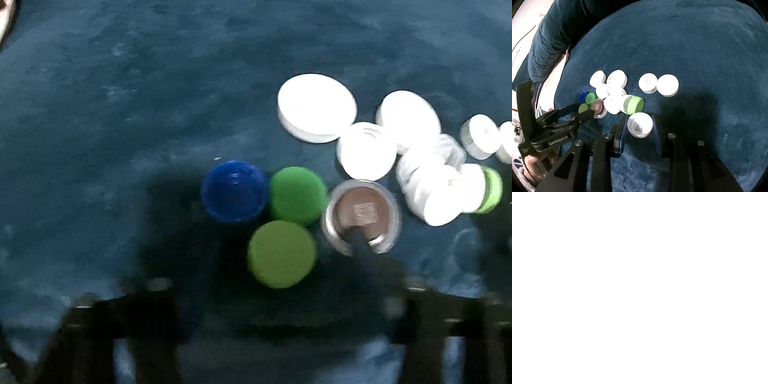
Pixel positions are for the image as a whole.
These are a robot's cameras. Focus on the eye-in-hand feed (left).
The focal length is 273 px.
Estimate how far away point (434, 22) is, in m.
0.20
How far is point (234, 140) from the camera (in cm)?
14.1
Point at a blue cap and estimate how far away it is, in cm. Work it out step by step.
Position in the image: (233, 191)
Edge pixels: (201, 193), (269, 189)
Apparent span = sqrt((269 - 201)^2 + (193 - 189)^2) = 68 px
True span ≈ 3.1 cm
Depth = focal length * true span / apparent span = 273 * 3.1 / 68 = 12.4 cm
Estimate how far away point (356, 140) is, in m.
0.14
